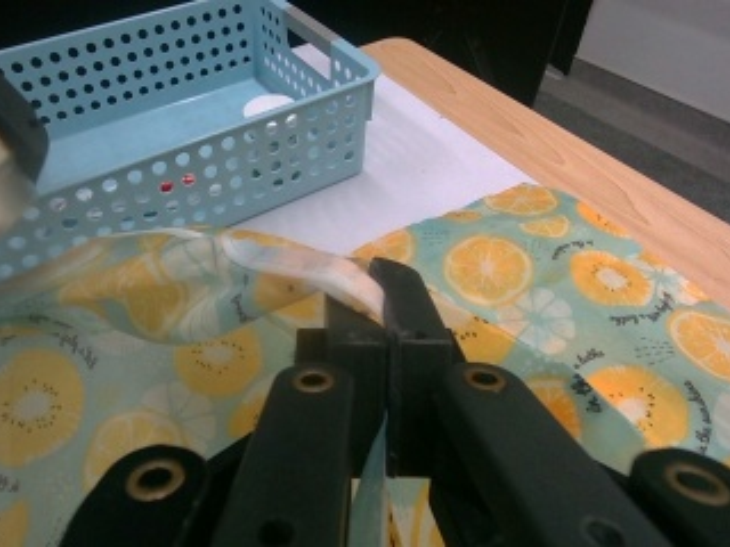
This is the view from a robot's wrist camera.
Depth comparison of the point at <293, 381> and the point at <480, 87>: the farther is the point at <480, 87>.
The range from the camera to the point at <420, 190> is 38.0 centimeters.
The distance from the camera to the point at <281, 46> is 43.6 centimeters.
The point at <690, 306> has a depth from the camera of 28.9 centimeters.
